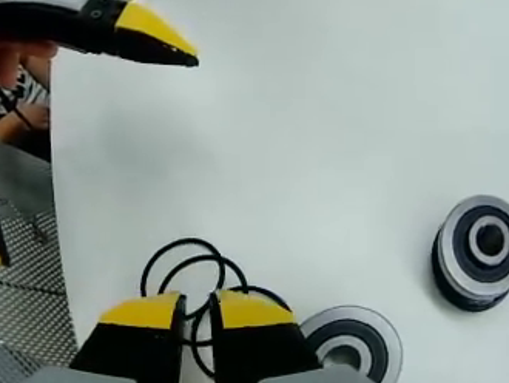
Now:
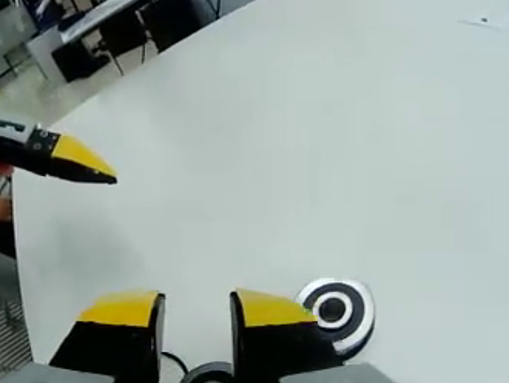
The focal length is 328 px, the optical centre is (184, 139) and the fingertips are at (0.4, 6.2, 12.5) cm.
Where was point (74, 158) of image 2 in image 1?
[145, 30]
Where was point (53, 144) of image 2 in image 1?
[117, 11]
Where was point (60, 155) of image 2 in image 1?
[127, 25]
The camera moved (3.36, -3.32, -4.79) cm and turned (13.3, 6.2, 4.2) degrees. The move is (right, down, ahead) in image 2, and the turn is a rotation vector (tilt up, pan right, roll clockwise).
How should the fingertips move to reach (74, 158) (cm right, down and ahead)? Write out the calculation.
Same point in image 1: (145, 30)
Lens distortion: too large to triangulate
Depth by eye: about 21.0 cm
Right of the camera: about -7.3 cm
Down from the camera: about 1.3 cm
From the fingertips = (right, down, depth) - fingertips = (-7.3, 1.3, 21.0) - (0.4, 6.2, 12.5) = (-7.7, -4.9, 8.5) cm
Would closing now pinch that exact spot? no
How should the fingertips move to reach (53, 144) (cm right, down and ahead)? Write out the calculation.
Same point in image 1: (117, 11)
Lens distortion: too large to triangulate
Depth by eye: about 21.3 cm
Right of the camera: about -9.0 cm
Down from the camera: about 0.3 cm
From the fingertips = (right, down, depth) - fingertips = (-9.0, 0.3, 21.3) - (0.4, 6.2, 12.5) = (-9.4, -5.9, 8.8) cm
Would closing now pinch that exact spot? no
